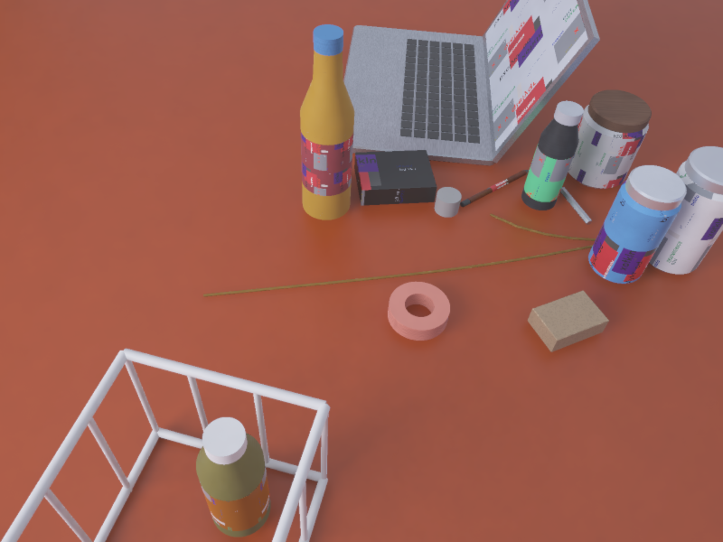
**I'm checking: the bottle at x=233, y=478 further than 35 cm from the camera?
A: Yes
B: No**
A

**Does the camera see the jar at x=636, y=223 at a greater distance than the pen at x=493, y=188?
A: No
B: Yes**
A

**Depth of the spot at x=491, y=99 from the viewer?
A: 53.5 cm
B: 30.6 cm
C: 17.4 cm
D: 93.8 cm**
D

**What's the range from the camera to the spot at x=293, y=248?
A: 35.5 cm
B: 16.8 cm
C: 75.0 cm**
C

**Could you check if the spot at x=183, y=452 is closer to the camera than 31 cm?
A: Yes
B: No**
B

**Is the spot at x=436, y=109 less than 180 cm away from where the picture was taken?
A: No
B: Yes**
B

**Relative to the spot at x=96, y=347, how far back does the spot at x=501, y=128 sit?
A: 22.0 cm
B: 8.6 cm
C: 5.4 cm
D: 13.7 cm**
A

